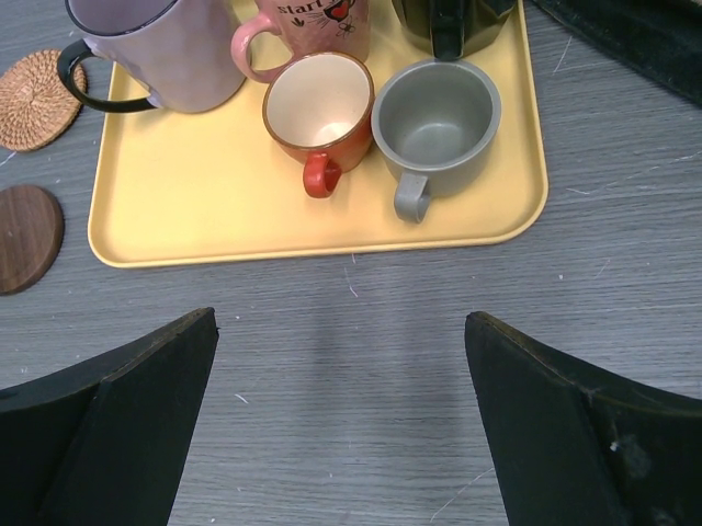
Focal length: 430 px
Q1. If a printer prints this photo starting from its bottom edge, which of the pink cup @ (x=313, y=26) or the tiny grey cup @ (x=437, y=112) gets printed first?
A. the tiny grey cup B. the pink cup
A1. A.

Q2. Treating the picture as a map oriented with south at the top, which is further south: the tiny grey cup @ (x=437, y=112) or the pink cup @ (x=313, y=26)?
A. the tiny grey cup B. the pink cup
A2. B.

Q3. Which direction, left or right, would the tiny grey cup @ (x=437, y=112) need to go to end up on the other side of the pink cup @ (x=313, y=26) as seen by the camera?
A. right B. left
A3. B.

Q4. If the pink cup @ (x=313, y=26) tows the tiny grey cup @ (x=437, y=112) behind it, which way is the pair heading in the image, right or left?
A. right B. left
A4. B.

